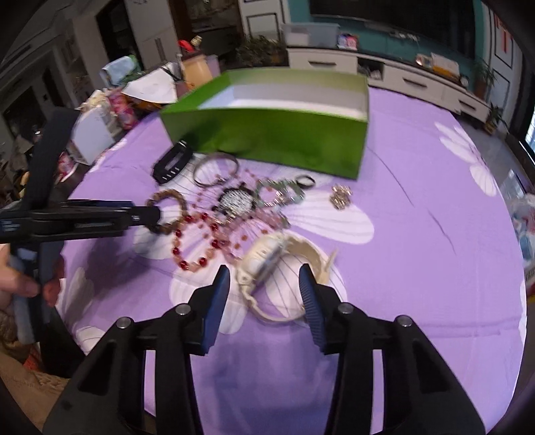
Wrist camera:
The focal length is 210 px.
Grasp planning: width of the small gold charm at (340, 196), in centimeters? 2.2 cm
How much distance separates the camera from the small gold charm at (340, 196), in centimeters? 19.0 cm
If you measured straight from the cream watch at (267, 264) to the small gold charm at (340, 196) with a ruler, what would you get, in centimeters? 10.6 cm
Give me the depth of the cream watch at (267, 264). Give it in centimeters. 13.2 cm
